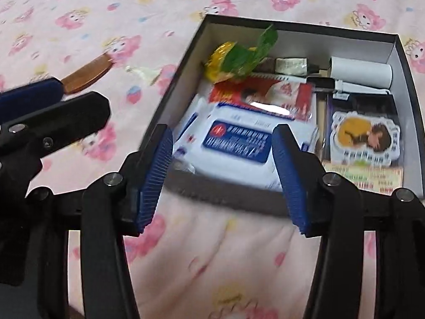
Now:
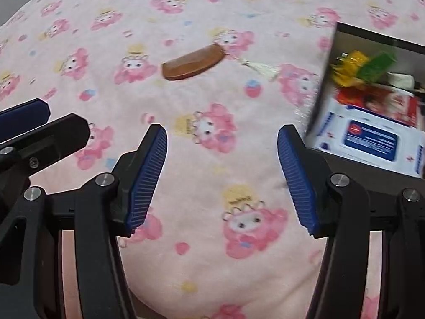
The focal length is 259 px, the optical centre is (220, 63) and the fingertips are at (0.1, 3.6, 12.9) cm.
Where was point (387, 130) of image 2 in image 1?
[260, 128]
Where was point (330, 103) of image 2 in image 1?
[197, 102]
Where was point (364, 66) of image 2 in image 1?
[225, 59]
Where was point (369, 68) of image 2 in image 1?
[231, 61]
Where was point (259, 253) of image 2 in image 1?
[142, 258]
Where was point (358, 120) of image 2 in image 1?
[225, 120]
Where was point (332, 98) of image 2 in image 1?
[201, 96]
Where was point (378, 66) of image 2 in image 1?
[240, 57]
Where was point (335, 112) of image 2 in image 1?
[200, 112]
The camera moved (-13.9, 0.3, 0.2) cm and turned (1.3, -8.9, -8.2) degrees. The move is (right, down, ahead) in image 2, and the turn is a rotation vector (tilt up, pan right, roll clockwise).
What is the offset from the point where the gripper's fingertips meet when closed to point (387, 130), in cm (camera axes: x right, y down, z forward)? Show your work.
Match in image 1: (260, 128)
Lens distortion: too large to triangulate
Estimated depth ≈ 27.7 cm
Right of the camera ≈ 21.6 cm
Down from the camera ≈ 8.7 cm
Offset = (right, down, depth) − fingertips = (21.6, 8.7, 27.7) − (0.1, 3.6, 12.9) = (21.5, 5.1, 14.8) cm
Between the fingers? no
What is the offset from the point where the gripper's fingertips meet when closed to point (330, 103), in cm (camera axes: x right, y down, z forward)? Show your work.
Match in image 1: (197, 102)
Lens distortion: too large to triangulate
Estimated depth ≈ 33.1 cm
Right of the camera ≈ 15.1 cm
Down from the camera ≈ 5.5 cm
Offset = (right, down, depth) − fingertips = (15.1, 5.5, 33.1) − (0.1, 3.6, 12.9) = (15.0, 1.9, 20.2) cm
Between the fingers? no
